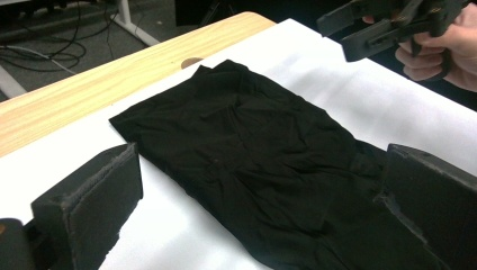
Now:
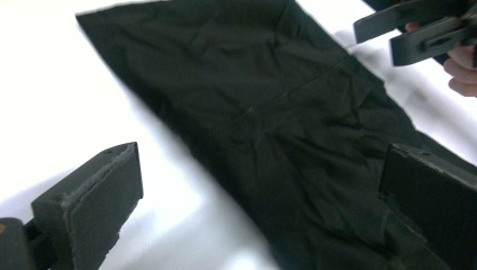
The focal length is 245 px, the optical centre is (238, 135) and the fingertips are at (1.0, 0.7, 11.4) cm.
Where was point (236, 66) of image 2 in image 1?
[211, 128]
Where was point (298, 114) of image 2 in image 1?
[251, 154]
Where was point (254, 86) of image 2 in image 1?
[222, 140]
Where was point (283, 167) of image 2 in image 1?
[241, 191]
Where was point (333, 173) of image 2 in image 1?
[278, 189]
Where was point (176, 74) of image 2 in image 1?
[172, 144]
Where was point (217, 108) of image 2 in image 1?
[196, 163]
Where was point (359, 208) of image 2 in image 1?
[301, 209]
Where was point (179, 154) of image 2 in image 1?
[179, 195]
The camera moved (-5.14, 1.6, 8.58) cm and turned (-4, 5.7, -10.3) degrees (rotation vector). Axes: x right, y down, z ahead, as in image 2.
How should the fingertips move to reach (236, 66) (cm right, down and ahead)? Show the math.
In image 1: (211, 128)
Lens distortion: small
Corrected for the turn = (211, 128) rotated by (4, -5.7, 10.3) degrees = (189, 104)
Disparity in x = 189 - 236 = -47 px
Pixels from centre = 189 - 238 = -49 px
Depth = (focal length · move right - pixels from centre · move ahead) / disparity = (245 · (-5.14) - (-49) · 8.58) / (-47) = (-1259.3 - (-420.42)) / (-47) = -838.88 / (-47) = 17.8 cm
Right of the camera = (x - centre x) · depth / focal length = (236 - 238) · 17.8 / 245 = -0.1 cm
Down from the camera = (y - centre y) · depth / focal length = (66 - 135) · 17.8 / 245 = -5.0 cm
From the fingertips = (right, down, depth) - fingertips = (-0.1, -5.0, 17.8) - (1.0, 0.7, 11.4) = (-1.1, -5.7, 6.4) cm
Would the fingertips close on that exact spot? no
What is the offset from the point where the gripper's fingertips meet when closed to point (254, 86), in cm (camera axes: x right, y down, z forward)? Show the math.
In image 1: (222, 140)
Lens distortion: small
Corrected for the turn = (222, 140) rotated by (4, -5.7, 10.3) degrees = (198, 118)
Disparity in x = 198 - 254 = -56 px
Pixels from centre = 198 - 238 = -40 px
Depth = (focal length · move right - pixels from centre · move ahead) / disparity = (245 · (-5.14) - (-40) · 8.58) / (-56) = (-1259.3 - (-343.2)) / (-56) = -916.1 / (-56) = 16.4 cm
Right of the camera = (x - centre x) · depth / focal length = (254 - 238) · 16.4 / 245 = 1.1 cm
Down from the camera = (y - centre y) · depth / focal length = (86 - 135) · 16.4 / 245 = -3.3 cm
From the fingertips = (right, down, depth) - fingertips = (1.1, -3.3, 16.4) - (1.0, 0.7, 11.4) = (0.1, -4.0, 5.0) cm
Would the fingertips close on that exact spot? no
